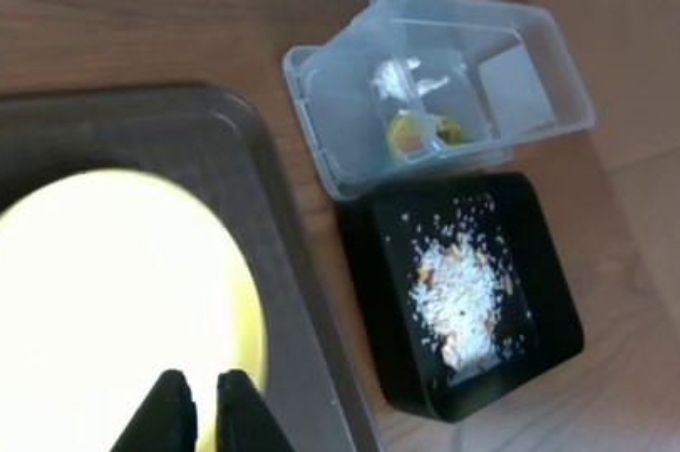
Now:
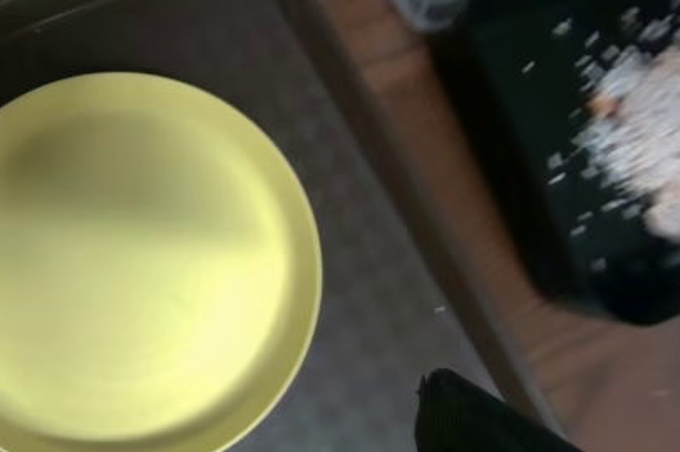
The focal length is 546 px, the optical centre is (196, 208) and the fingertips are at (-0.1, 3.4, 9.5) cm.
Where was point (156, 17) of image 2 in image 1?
[172, 143]
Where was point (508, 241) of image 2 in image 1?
[372, 356]
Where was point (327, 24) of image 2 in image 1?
[286, 179]
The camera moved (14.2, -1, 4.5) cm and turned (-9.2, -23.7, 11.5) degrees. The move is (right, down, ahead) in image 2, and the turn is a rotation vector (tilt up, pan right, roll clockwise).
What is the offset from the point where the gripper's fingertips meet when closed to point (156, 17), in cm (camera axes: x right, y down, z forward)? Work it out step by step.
In image 1: (172, 143)
Lens distortion: small
Without the rotation = (172, 143) rotated by (9.2, 23.7, -11.5) degrees = (386, 26)
Parallax in x = 386 − 156 = 230 px
Pixels from centre = 386 − 196 = 190 px
Depth = (focal length × move right − pixels from centre × move ahead) ÷ parallax = (546 × 14.2 − 190 × 4.5) ÷ 230 = (7753.2 − 855) ÷ 230 = 6898.2 ÷ 230 = 30.0 cm
Right of the camera = (x − centre x) × depth ÷ focal length = (156 − 196) × 30.0 ÷ 546 = -2.2 cm
Down from the camera = (y − centre y) × depth ÷ focal length = (17 − 208) × 30.0 ÷ 546 = -10.5 cm
Offset = (right, down, depth) − fingertips = (-2.2, -10.5, 30.0) − (-0.1, 3.4, 9.5) = (-2.1, -13.9, 20.5) cm
Is that point where the fingertips would close? no
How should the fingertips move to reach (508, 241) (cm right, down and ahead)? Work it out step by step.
In image 1: (372, 356)
Lens distortion: small
Without the rotation = (372, 356) rotated by (9.2, 23.7, -11.5) degrees = (695, 219)
Parallax in x = 695 − 508 = 187 px
Pixels from centre = 695 − 196 = 499 px
Depth = (focal length × move right − pixels from centre × move ahead) ÷ parallax = (546 × 14.2 − 499 × 4.5) ÷ 187 = (7753.2 − 2245.5) ÷ 187 = 5507.7 ÷ 187 = 29.5 cm
Right of the camera ≈ 17.1 cm
Down from the camera ≈ 1.8 cm
Offset = (right, down, depth) − fingertips = (17.1, 1.8, 29.5) − (-0.1, 3.4, 9.5) = (17.2, -1.6, 20.0) cm
Is that point where the fingertips would close? no
